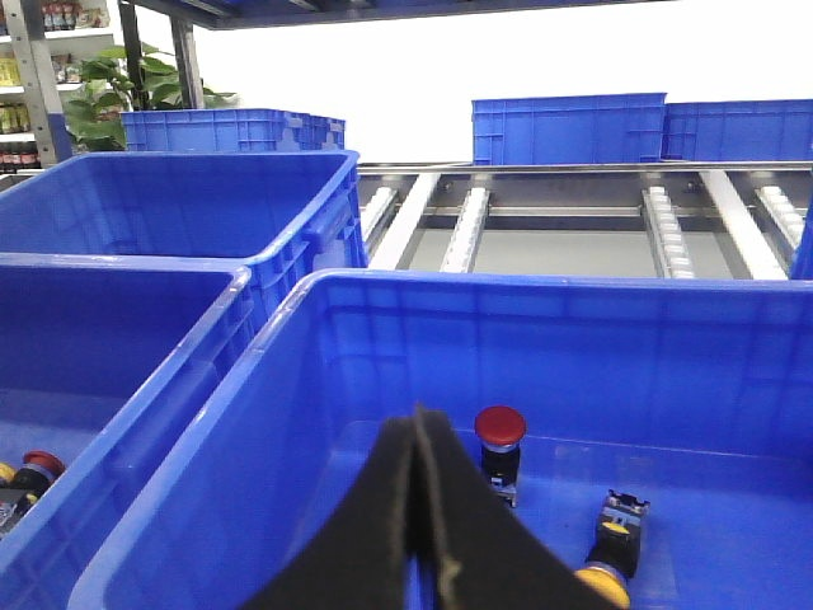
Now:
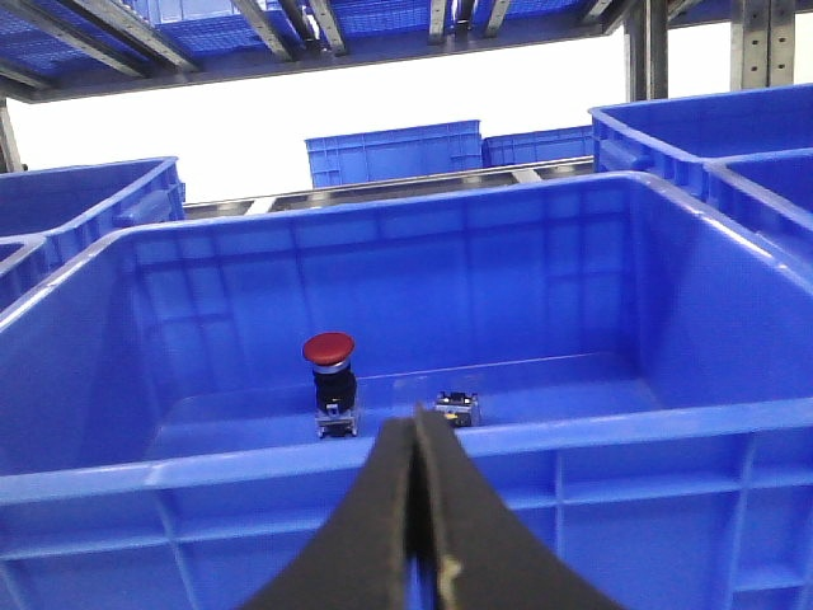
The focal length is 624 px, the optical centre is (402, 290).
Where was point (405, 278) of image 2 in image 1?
[585, 355]
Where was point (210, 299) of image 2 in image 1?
[388, 343]
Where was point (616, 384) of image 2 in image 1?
[802, 506]
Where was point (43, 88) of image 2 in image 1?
[226, 16]
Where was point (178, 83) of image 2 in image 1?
[350, 18]
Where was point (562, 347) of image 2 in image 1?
[745, 446]
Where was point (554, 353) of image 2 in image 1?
[735, 450]
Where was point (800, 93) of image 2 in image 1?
out of view
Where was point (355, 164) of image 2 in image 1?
[520, 130]
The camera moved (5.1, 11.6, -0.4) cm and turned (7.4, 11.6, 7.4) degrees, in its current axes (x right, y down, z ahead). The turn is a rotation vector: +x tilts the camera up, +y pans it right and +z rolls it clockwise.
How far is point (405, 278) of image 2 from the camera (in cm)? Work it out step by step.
In image 1: (585, 355)
Lens distortion: small
Without the rotation = (585, 355) rotated by (-7.4, -11.6, -7.4) degrees = (468, 418)
Shift in y = 418 - 278 = 140 px
Pixels from centre = 418 - 290 = 128 px
Depth = (focal length * move down - pixels from centre * move ahead) / shift = (624 * 11.6 - 128 * (-0.4)) / 140 = (7238.4 - (-51.2)) / 140 = 7289.6 / 140 = 52.1 cm
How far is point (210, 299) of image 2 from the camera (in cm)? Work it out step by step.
In image 1: (388, 343)
Lens distortion: small
Without the rotation = (388, 343) rotated by (-7.4, -11.6, -7.4) degrees = (271, 438)
Shift in y = 438 - 299 = 139 px
Pixels from centre = 438 - 290 = 148 px
Depth = (focal length * move down - pixels from centre * move ahead) / shift = (624 * 11.6 - 148 * (-0.4)) / 139 = (7238.4 - (-59.2)) / 139 = 7297.6 / 139 = 52.5 cm
